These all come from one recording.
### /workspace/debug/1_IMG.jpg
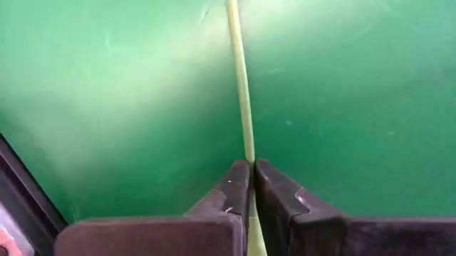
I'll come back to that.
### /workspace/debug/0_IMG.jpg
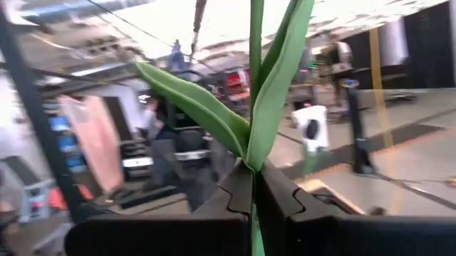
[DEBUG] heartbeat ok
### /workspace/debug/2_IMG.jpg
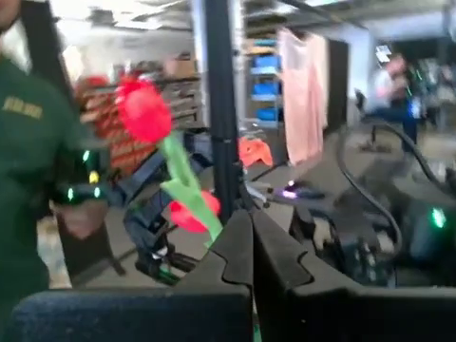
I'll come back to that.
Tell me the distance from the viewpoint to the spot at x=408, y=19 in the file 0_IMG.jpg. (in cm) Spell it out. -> Four hundred sixty-seven centimetres
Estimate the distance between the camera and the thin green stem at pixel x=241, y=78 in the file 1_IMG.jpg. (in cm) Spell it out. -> Ten centimetres
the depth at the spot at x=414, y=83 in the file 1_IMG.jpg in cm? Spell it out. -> Ten centimetres
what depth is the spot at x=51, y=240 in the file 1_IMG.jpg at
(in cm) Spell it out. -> Eleven centimetres
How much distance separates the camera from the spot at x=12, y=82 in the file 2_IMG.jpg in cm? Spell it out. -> Fifty-seven centimetres
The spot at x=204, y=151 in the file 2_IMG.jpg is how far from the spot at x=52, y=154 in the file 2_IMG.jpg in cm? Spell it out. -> Thirty-five centimetres
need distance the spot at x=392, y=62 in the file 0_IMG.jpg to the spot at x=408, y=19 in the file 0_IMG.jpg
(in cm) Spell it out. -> Eighty-five centimetres
